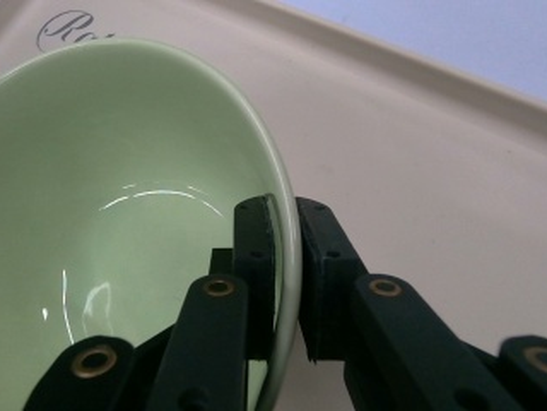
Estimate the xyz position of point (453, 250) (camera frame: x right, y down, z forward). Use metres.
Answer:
(0.057, 0.014, 0.121)

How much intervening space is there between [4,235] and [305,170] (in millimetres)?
103

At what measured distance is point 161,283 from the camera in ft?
0.401

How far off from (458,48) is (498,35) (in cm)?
1.4

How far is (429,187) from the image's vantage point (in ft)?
0.423

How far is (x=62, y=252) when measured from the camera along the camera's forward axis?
0.125 meters

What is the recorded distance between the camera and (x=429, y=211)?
12.7 cm

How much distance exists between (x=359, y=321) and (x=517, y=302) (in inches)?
2.96

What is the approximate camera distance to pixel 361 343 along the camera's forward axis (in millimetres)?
67

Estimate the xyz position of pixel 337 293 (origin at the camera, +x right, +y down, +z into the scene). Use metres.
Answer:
(0.012, 0.017, 0.072)

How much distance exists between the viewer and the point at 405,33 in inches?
5.92

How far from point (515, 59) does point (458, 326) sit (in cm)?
9.6

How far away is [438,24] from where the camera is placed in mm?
148

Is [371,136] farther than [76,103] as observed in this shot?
Yes

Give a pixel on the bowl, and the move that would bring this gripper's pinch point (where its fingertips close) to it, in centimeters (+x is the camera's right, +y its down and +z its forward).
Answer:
(55,232), offset (-7.6, 0.3, 1.1)

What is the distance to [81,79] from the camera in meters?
0.094

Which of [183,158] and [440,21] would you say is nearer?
[183,158]

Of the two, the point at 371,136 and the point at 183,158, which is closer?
the point at 183,158
